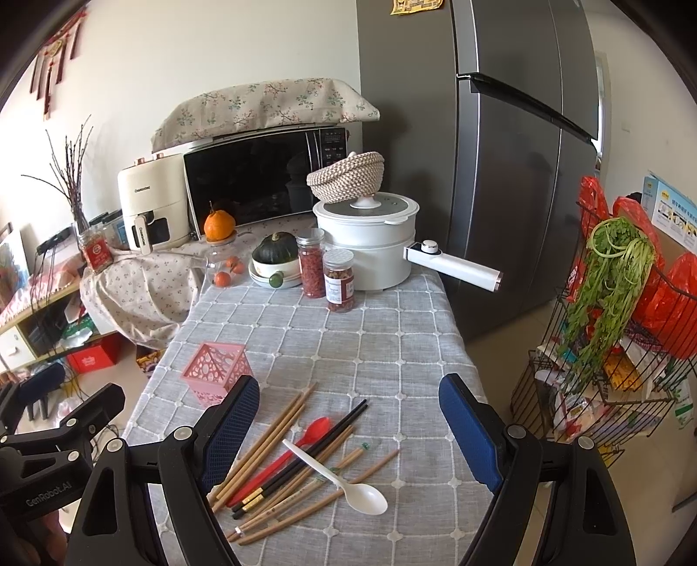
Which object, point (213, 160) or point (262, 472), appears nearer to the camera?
point (262, 472)

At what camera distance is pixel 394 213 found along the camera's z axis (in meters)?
0.501

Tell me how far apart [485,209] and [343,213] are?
34.3 centimetres

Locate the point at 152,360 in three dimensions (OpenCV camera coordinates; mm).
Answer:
(-646, 177, 691)

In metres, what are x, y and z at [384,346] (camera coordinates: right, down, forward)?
(0.059, 0.071, 0.469)

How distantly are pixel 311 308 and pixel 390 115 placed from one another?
65.1 cm

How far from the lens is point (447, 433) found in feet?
1.053

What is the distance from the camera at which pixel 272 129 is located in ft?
1.837

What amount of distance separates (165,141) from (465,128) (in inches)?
26.95

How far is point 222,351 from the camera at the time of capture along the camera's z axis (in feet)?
1.154

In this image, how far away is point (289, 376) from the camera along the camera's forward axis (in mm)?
423

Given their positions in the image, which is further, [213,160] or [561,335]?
[213,160]

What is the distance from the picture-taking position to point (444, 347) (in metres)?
0.452

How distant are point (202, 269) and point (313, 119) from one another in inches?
20.41

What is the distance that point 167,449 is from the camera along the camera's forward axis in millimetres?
61

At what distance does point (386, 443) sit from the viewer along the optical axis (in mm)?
320

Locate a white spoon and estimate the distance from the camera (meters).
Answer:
(367,499), 0.251 meters

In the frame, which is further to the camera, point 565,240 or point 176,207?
point 565,240
